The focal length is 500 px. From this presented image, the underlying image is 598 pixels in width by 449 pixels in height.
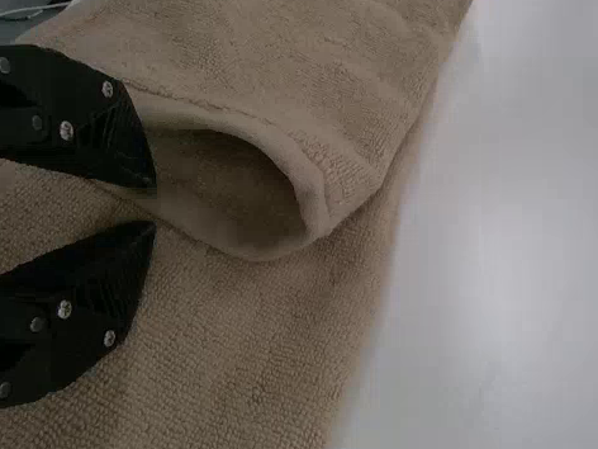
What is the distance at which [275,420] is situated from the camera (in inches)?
7.48

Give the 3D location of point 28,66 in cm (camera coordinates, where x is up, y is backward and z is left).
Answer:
(4.1, -13.3, 7.1)

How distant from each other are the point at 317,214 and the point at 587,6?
1.430ft

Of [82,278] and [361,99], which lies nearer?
[82,278]

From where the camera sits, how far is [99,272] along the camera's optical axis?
0.154 metres

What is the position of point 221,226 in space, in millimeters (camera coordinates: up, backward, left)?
(-1, -225, 34)

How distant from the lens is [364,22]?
1.058 feet

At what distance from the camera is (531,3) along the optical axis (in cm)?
43.9

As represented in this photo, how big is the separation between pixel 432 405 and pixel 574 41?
0.376 meters

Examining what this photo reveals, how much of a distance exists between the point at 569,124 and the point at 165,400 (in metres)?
0.329

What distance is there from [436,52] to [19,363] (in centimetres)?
29.8

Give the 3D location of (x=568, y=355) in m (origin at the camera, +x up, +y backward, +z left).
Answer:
(-0.065, -0.241, -0.134)

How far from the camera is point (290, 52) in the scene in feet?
0.946

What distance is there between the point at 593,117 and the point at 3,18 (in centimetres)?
136.5

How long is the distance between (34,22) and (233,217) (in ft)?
4.322

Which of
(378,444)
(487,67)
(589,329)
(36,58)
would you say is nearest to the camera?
(36,58)

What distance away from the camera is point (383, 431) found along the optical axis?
194mm

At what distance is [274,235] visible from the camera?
22.7 cm

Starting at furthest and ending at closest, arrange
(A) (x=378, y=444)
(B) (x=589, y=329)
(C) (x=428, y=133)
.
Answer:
(C) (x=428, y=133) > (B) (x=589, y=329) > (A) (x=378, y=444)

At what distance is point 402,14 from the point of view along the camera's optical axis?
0.344 meters

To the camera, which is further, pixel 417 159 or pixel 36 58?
pixel 417 159

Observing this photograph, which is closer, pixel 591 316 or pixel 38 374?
pixel 38 374

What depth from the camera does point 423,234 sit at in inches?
10.03
